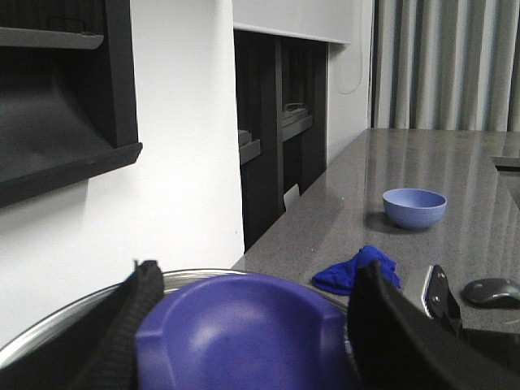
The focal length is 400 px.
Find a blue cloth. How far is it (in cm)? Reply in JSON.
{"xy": [349, 271], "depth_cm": 77.2}
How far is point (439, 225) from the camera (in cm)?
101.9
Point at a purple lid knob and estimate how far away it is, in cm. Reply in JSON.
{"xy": [244, 333], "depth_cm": 10.9}
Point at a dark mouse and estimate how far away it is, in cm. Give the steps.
Location: (491, 290)
Opposite edges: (489, 278), (489, 309)
Size in pixels = 309 - 278 = 31 px
Physical size ≈ 5.2 cm
Depth = focal length * physical size / size in pixels = 400 * 5.2 / 31 = 67.1 cm
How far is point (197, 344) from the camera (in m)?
0.10
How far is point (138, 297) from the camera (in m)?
0.09
